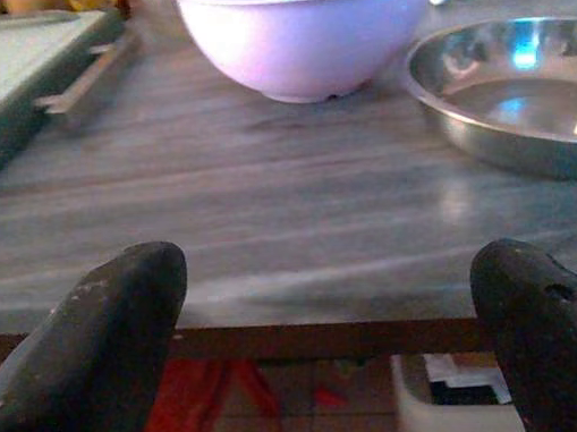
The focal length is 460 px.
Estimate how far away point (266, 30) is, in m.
0.199
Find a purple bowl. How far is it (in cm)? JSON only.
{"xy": [298, 26], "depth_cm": 19.7}
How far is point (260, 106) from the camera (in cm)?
25.9
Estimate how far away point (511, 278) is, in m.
0.087
